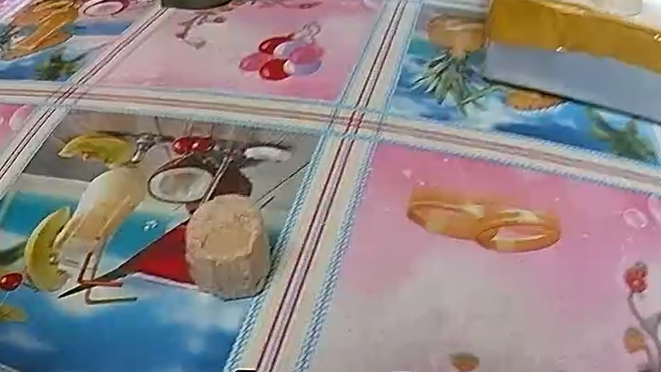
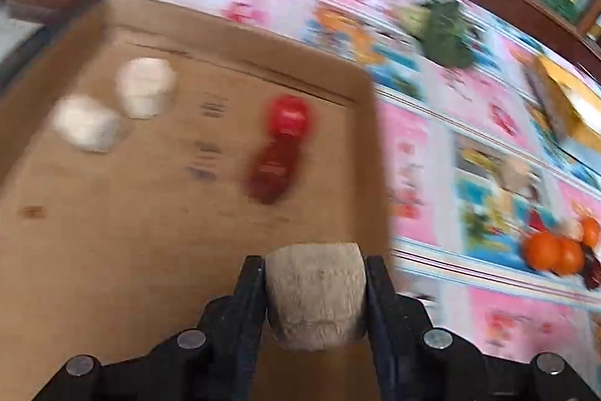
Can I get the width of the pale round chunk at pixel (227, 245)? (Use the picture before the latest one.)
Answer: The physical width of the pale round chunk at pixel (227, 245) comes out to 2.5 cm.
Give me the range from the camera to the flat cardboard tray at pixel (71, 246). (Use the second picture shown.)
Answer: The picture puts the flat cardboard tray at pixel (71, 246) at a depth of 15.0 cm.
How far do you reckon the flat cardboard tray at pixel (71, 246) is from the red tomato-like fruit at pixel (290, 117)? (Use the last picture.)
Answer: The distance from the flat cardboard tray at pixel (71, 246) to the red tomato-like fruit at pixel (290, 117) is 14.1 cm.
